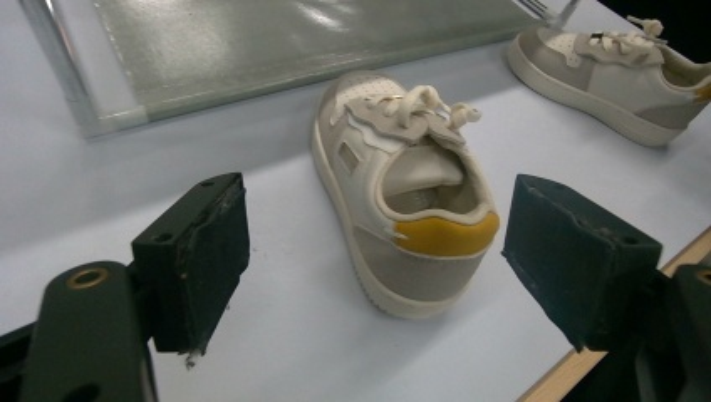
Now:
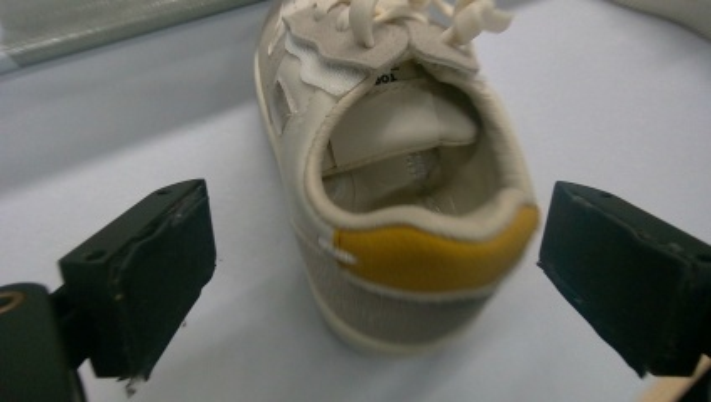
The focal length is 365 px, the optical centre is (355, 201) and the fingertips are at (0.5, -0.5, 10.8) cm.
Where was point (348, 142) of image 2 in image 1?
[391, 179]
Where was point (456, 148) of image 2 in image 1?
[451, 187]
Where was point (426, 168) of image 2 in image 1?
[428, 201]
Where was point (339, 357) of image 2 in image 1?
[375, 321]
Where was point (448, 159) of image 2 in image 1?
[444, 195]
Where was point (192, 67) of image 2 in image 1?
[264, 128]
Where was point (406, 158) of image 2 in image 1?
[415, 194]
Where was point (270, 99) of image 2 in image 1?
[335, 152]
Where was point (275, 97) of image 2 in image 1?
[339, 151]
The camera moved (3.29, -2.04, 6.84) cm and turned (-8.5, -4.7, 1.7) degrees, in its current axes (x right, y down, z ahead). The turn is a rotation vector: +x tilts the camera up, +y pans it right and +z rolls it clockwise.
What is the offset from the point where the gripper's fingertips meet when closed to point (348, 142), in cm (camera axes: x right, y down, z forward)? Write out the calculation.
Same point in image 1: (391, 179)
Lens distortion: small
With the camera's turn undone = (391, 179) rotated by (8.5, 4.7, -1.7) degrees = (421, 122)
Parallax in x = 421 − 348 = 73 px
Pixels from centre = 421 − 355 = 66 px
Depth = (focal length × move right − pixels from centre × move ahead) ÷ parallax = (365 × 3.29 − 66 × 6.84) ÷ 73 = (1200.85 − 451.44) ÷ 73 = 749.41 ÷ 73 = 10.3 cm
Right of the camera = (x − centre x) × depth ÷ focal length = (348 − 355) × 10.3 ÷ 365 = -0.2 cm
Down from the camera = (y − centre y) × depth ÷ focal length = (142 − 201) × 10.3 ÷ 365 = -1.7 cm
Offset = (right, down, depth) − fingertips = (-0.2, -1.7, 10.3) − (0.5, -0.5, 10.8) = (-0.7, -1.2, -0.5) cm
Is that point where the fingertips would close? maybe
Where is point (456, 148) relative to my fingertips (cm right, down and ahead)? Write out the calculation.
Same point in image 1: (451, 187)
Lens distortion: small
With the camera's turn undone = (451, 187) rotated by (8.5, 4.7, -1.7) degrees = (485, 127)
Parallax in x = 485 − 456 = 29 px
Pixels from centre = 485 − 355 = 130 px
Depth = (focal length × move right − pixels from centre × move ahead) ÷ parallax = (365 × 3.29 − 130 × 6.84) ÷ 29 = (1200.85 − 889.2) ÷ 29 = 311.65 ÷ 29 = 10.7 cm
Right of the camera = (x − centre x) × depth ÷ focal length = (456 − 355) × 10.7 ÷ 365 = 3.0 cm
Down from the camera = (y − centre y) × depth ÷ focal length = (148 − 201) × 10.7 ÷ 365 = -1.6 cm
Offset = (right, down, depth) − fingertips = (3.0, -1.6, 10.7) − (0.5, -0.5, 10.8) = (2.5, -1.1, -0.1) cm
Is that point where the fingertips would close? maybe
